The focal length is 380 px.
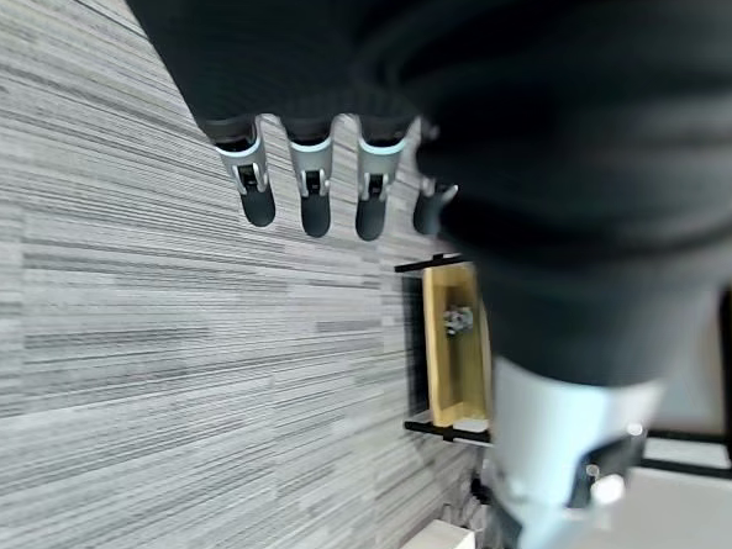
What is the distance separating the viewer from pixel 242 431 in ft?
2.57

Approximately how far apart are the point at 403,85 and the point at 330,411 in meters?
1.00

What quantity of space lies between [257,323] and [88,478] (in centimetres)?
37.9

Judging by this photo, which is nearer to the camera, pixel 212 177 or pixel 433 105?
pixel 433 105

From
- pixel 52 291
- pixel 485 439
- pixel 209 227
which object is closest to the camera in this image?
pixel 52 291

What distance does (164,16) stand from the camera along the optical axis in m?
0.07

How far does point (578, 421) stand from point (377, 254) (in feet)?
3.83

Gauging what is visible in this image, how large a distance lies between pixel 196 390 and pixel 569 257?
777mm

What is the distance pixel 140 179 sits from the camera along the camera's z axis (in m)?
0.67

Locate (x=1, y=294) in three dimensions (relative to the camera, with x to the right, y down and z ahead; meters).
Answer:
(-0.485, 0.027, 0.518)

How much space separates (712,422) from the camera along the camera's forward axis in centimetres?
87.8

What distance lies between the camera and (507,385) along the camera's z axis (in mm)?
68

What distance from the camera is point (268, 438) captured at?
2.724ft

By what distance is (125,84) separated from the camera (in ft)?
2.20

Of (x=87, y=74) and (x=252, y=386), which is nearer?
(x=87, y=74)

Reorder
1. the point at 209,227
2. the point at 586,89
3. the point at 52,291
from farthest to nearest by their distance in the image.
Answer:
the point at 209,227 → the point at 52,291 → the point at 586,89

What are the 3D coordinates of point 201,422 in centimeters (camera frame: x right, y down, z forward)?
(-30.8, 28.0, 71.7)

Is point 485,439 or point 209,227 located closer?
point 209,227

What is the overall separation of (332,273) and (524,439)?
98.6cm

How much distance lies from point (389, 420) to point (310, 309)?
19.04 inches

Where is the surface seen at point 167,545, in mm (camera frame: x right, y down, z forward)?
(-341, 466, 642)

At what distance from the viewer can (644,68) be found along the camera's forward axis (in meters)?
0.04

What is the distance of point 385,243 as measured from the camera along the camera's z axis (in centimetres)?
127.0
